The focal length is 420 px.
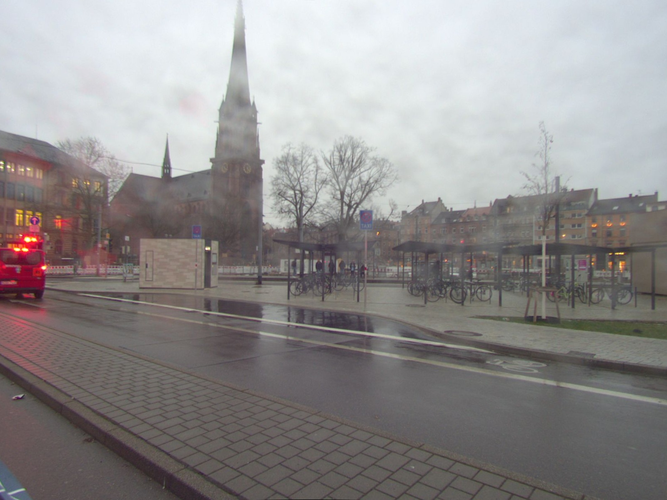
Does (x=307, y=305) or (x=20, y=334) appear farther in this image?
(x=307, y=305)

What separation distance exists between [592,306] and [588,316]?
136 inches

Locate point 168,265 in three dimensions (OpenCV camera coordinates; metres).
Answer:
(-9.30, 0.82, 22.97)

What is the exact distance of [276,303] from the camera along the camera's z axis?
15963mm

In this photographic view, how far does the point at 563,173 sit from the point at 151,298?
20.5 metres

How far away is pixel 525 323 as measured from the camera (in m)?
11.9

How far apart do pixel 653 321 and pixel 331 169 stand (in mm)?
53568

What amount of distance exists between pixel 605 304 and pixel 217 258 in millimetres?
20227

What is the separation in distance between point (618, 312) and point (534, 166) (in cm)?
704

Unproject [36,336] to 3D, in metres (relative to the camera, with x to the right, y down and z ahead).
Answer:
(-5.37, 1.51, 7.25)

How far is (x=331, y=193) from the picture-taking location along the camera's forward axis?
6768 cm

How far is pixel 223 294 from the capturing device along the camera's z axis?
67.4 feet

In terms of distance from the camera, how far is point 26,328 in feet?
26.1

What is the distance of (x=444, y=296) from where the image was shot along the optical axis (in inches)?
716

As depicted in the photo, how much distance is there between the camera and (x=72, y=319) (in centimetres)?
1058

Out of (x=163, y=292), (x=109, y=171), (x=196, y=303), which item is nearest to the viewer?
(x=196, y=303)

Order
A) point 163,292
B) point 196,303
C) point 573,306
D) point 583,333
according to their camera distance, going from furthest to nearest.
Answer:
point 163,292, point 196,303, point 573,306, point 583,333

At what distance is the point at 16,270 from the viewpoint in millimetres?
15584

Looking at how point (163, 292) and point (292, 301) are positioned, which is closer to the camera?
point (292, 301)

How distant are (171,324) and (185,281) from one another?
239cm

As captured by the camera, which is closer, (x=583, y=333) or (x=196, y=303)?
(x=583, y=333)

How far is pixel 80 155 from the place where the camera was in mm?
63136

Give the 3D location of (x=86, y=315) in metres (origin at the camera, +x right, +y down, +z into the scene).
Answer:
(-7.08, 1.81, 11.53)
